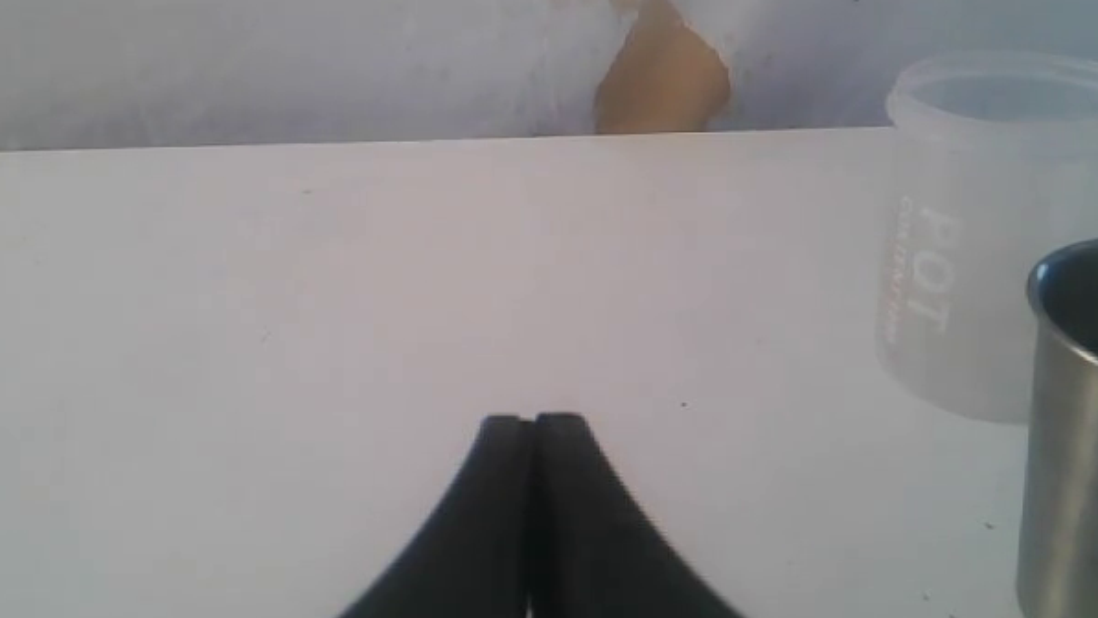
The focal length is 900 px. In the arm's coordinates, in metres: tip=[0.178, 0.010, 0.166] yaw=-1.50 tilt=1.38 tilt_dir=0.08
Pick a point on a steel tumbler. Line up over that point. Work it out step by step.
Steel tumbler: pixel (1073, 458)
Where the gripper would land: below the picture
Error right in the picture: about 0.154 m
Error up in the picture: about 0.107 m
Picture right, in the arm's axes = (cos(yaw), sin(yaw)) = (cos(-1.50), sin(-1.50)) = (0.071, -0.997)
Picture up, in the arm's axes = (-sin(yaw), cos(yaw)) = (0.997, 0.071)
Move = error right * picture right + error up * picture up = 0.154 * (0.071, -0.997) + 0.107 * (0.997, 0.071) = (0.118, -0.146) m
Goal = tip + move = (0.178, 0.010) + (0.118, -0.146) = (0.296, -0.136) m
Distance to move = sqrt(0.118^2 + (-0.146)^2) = 0.188 m
Lined up before the move (within 0.02 m)? 0.188 >= 0.02, so no
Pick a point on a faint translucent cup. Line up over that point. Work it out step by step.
Faint translucent cup: pixel (990, 236)
Where the gripper would land: below the picture
Error right in the picture: about 0.181 m
Error up in the picture: about 0.226 m
Picture right, in the arm's axes = (cos(yaw), sin(yaw)) = (cos(-1.50), sin(-1.50)) = (0.071, -0.997)
Picture up, in the arm's axes = (-sin(yaw), cos(yaw)) = (0.997, 0.071)
Move = error right * picture right + error up * picture up = 0.181 * (0.071, -0.997) + 0.226 * (0.997, 0.071) = (0.238, -0.164) m
Goal = tip + move = (0.178, 0.010) + (0.238, -0.164) = (0.416, -0.154) m
Distance to move = sqrt(0.238^2 + (-0.164)^2) = 0.289 m
Lined up before the move (within 0.02 m)? 0.289 >= 0.02, so no
